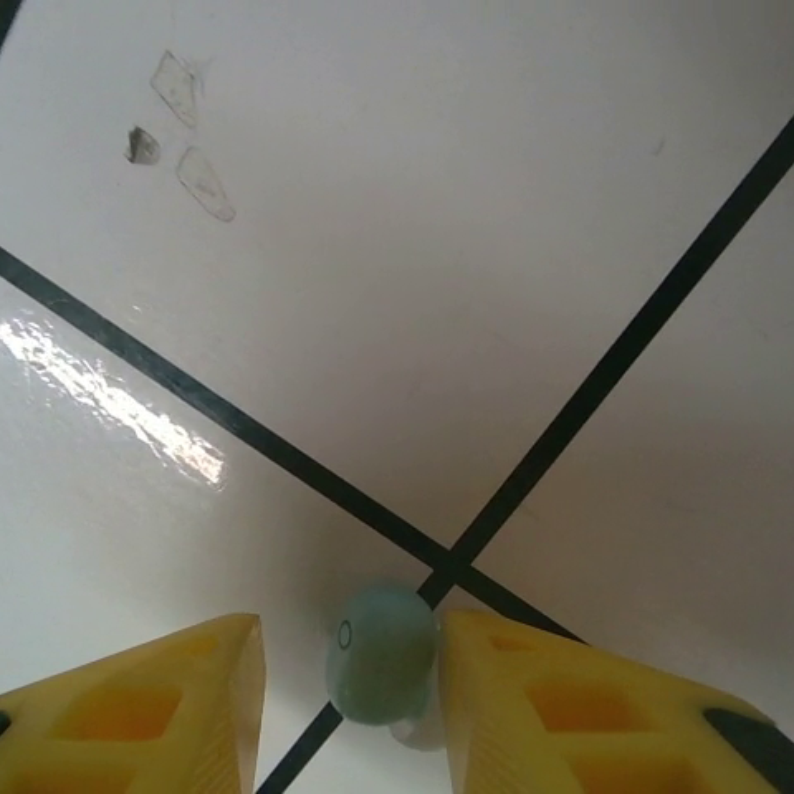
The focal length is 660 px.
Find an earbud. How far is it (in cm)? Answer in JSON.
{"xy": [382, 657], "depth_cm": 9.6}
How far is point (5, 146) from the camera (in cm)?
9.6
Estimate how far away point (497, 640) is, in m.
0.079
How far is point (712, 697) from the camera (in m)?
0.064
